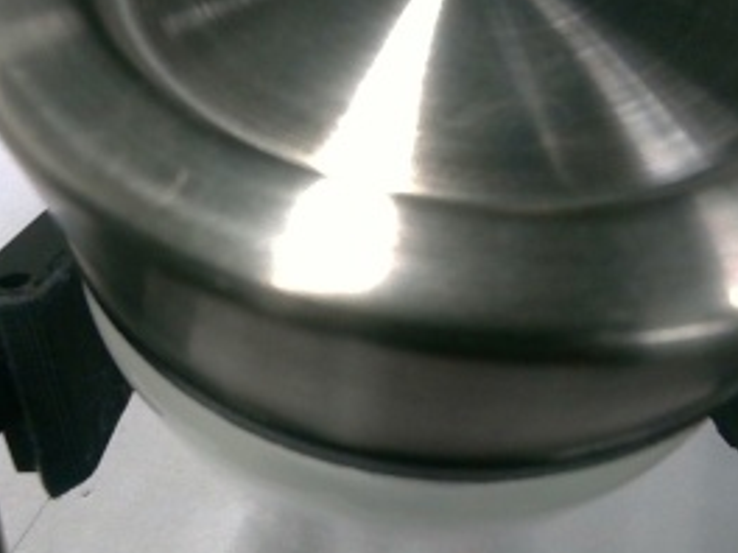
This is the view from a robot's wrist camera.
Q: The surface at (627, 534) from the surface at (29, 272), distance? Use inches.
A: 6.7 in
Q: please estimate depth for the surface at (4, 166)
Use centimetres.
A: 22.2 cm
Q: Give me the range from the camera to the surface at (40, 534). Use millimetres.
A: 164 mm
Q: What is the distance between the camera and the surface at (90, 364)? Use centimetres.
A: 8.3 cm
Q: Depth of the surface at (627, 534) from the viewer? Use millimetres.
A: 174 mm
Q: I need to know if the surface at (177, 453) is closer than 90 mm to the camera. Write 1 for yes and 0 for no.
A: 0
